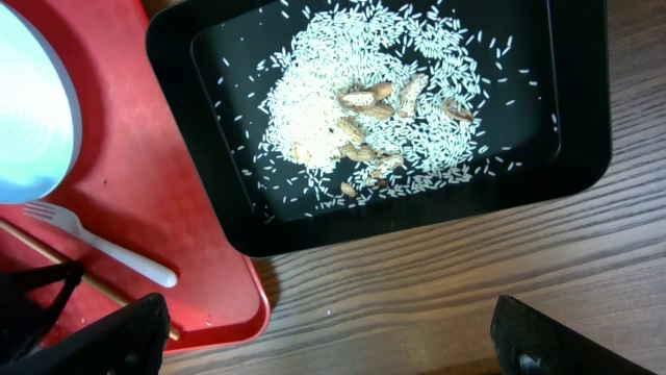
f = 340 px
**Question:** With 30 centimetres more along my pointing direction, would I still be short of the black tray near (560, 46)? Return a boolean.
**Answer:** false

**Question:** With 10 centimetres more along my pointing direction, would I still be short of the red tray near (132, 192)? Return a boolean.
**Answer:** true

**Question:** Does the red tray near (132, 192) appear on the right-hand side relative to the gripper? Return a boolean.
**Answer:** false

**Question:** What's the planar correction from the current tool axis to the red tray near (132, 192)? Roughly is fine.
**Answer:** 18 centimetres left, 6 centimetres down

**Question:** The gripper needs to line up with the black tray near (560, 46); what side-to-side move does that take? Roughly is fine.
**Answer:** 15 centimetres right

